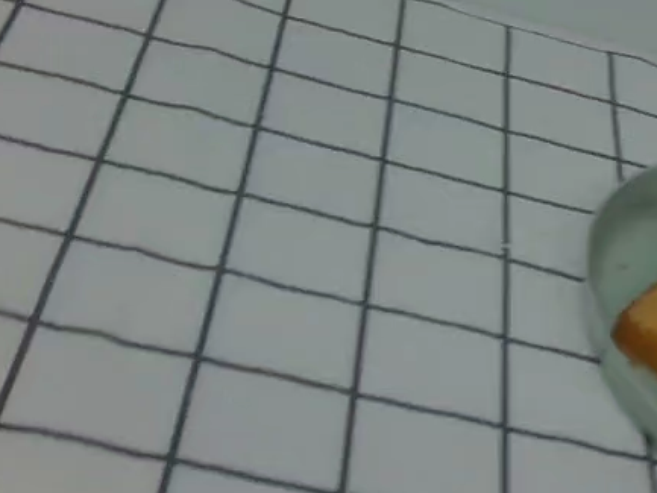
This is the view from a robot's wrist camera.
Camera-to-point (8, 455) range? (in centimetres) Return JSON.
Answer: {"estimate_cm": 37.2}
Tell me how far into the scene point (208, 26) sits, measured from the camera. (in centimetres) Return JSON.
Answer: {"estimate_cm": 53.9}
Estimate depth: point (103, 260). (in centimetres) Return JSON.
Answer: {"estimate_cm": 43.4}
the camera and point (15, 266) less than 30 centimetres apart? Return JSON.
Answer: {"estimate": false}
For the log: distance between point (208, 26) and point (446, 407)? (in centimetres) Return JSON.
Answer: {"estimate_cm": 19.9}
Taking point (584, 472) as the closer one, how much farther is point (366, 52)? (in centimetres) Return JSON.
Answer: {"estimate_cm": 13.9}
Depth of point (446, 407) from the viewer? (in centimetres) Return JSON.
Answer: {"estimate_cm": 41.9}
